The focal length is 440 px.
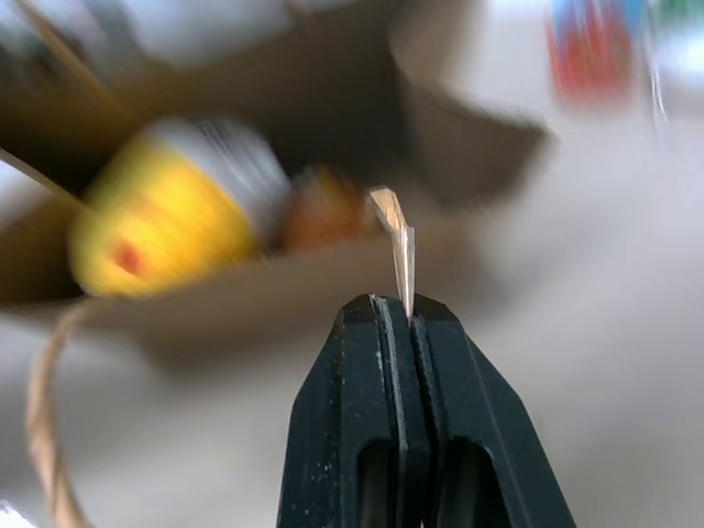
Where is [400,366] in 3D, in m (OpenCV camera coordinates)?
(0.008, 0.016, 0.066)

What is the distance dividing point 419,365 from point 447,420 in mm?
10

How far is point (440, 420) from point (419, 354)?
0.012m

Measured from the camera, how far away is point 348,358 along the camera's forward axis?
0.066 metres

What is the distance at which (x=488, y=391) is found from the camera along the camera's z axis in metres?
0.063

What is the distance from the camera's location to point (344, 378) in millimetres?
63

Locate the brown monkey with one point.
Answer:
(320, 210)

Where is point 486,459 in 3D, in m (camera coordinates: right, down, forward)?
(0.018, 0.025, 0.055)

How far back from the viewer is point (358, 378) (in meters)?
0.063

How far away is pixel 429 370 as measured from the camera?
65 mm

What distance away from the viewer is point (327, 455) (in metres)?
0.055

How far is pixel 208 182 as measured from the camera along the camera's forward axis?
7.35 inches

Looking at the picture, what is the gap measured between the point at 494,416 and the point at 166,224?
159 mm

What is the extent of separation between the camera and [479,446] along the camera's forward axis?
0.055 m
